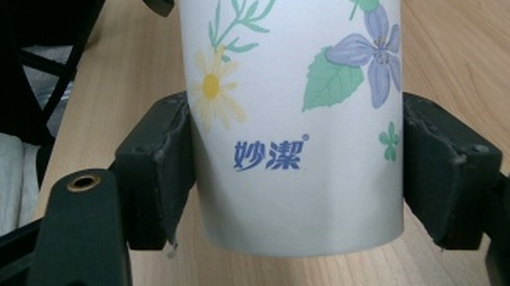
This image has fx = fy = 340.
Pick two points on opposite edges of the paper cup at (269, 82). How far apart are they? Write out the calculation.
Actual span ≈ 5.2 cm
Opposite edges: (187, 84), (401, 79)
Span in the image = √((401 - 187)² + (84 - 79)²) = 214 px
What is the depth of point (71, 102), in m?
0.314
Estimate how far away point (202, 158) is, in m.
0.085
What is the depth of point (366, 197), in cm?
7.7
